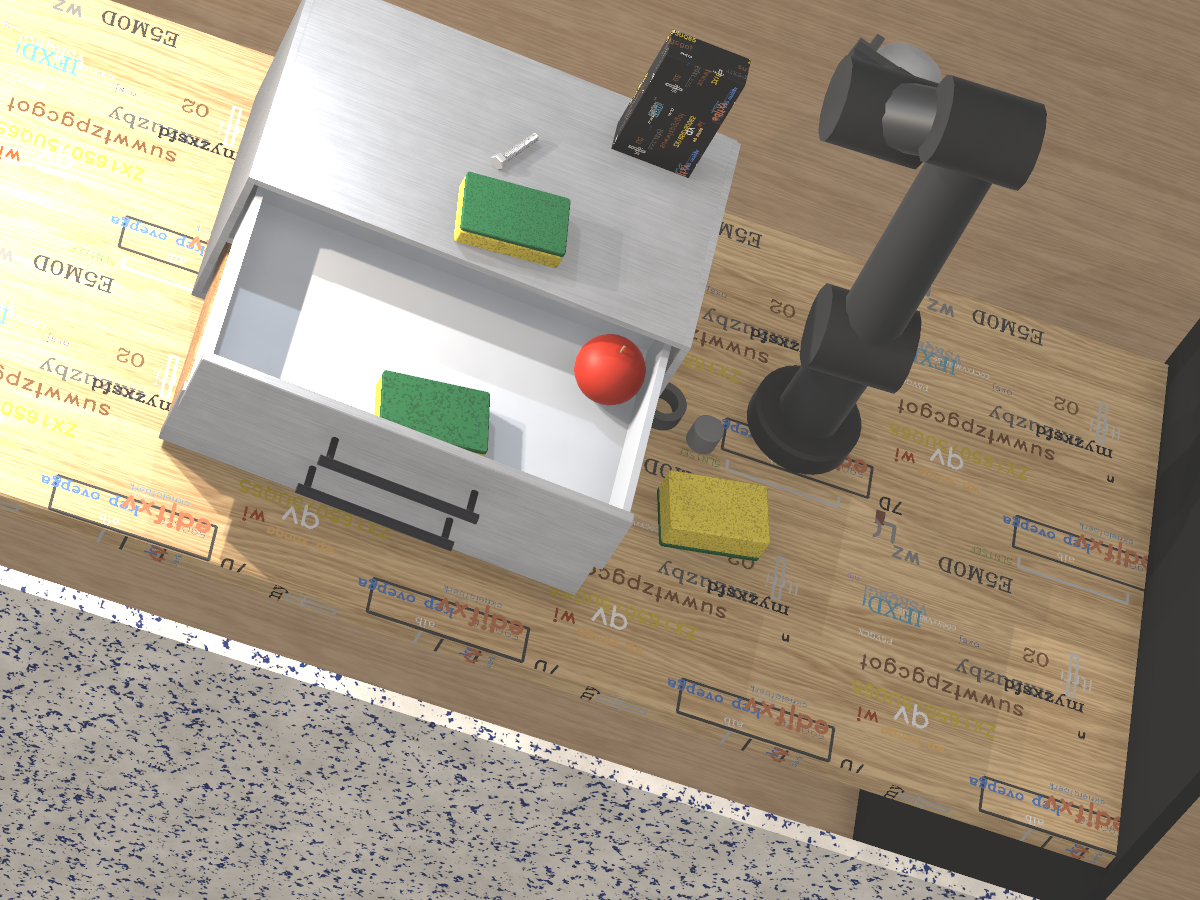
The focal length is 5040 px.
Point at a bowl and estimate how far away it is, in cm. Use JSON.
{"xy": [912, 60], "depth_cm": 535.7}
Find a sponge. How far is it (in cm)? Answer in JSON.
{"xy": [512, 219], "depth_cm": 511.1}
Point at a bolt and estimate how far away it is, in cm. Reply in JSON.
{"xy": [513, 151], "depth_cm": 517.8}
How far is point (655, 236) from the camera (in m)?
5.198
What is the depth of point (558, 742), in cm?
620.6
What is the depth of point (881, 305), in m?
5.182
